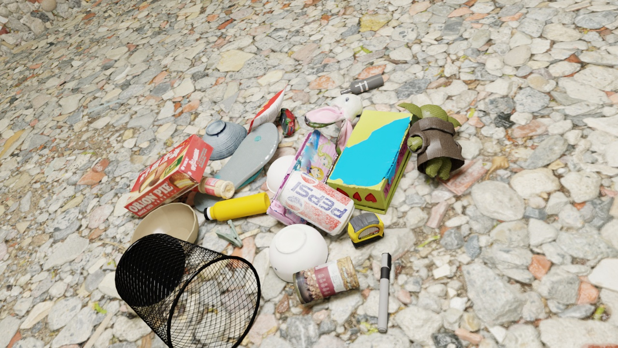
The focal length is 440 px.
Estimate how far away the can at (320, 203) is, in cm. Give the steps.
Opposite edges: (284, 183), (348, 220)
Real size ≈ 14.1 cm
Size in the image = √((348 − 284)² + (220 − 183)²) = 74 px
Distance = focal length × real size / size in the image = 440 × 14.1 / 74 = 83.8 cm
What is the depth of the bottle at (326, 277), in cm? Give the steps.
Opposite edges: (296, 292), (356, 272)
Real size ≈ 11.0 cm
Size in the image = √((356 − 296)² + (292 − 272)²) = 63 px
Distance = focal length × real size / size in the image = 440 × 11.0 / 63 = 76.8 cm
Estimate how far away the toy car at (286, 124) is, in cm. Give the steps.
Opposite edges: (287, 108), (285, 137)
Real size ≈ 7.3 cm
Size in the image = √((287 − 285)² + (137 − 108)²) = 29 px
Distance = focal length × real size / size in the image = 440 × 7.3 / 29 = 110.8 cm
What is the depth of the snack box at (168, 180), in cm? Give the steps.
Opposite edges: (126, 208), (212, 147)
Real size ≈ 24.2 cm
Size in the image = √((212 − 126)² + (208 − 147)²) = 105 px
Distance = focal length × real size / size in the image = 440 × 24.2 / 105 = 101.4 cm
